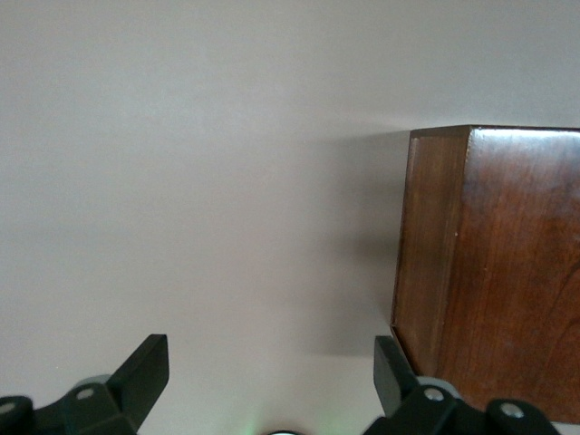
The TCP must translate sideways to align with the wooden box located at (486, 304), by 0.23 m to the right.
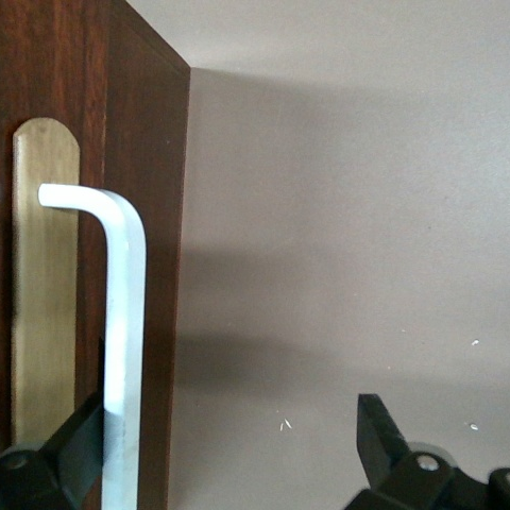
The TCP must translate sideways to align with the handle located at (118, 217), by 0.04 m to the left.
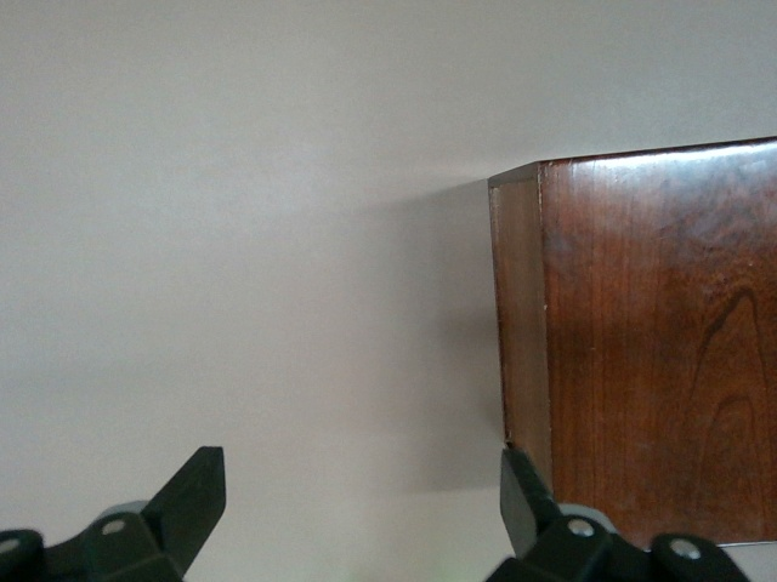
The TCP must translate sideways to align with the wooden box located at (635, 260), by 0.20 m to the right.
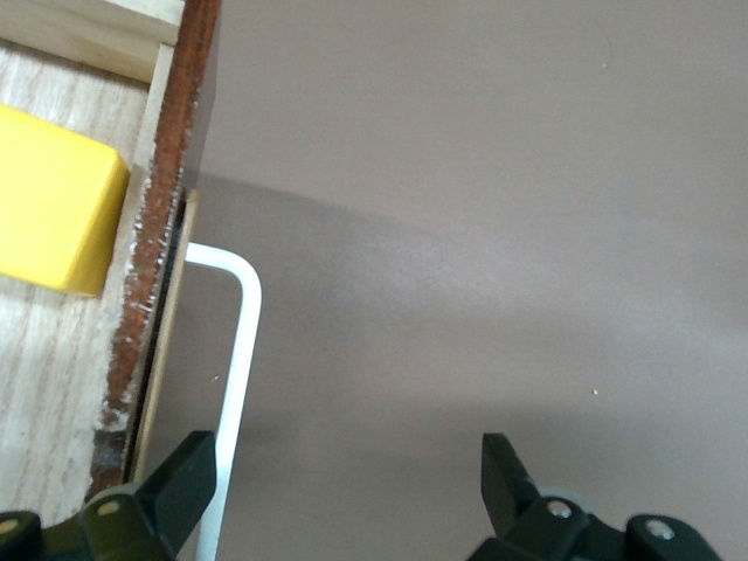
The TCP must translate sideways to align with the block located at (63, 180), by 0.09 m to the left.
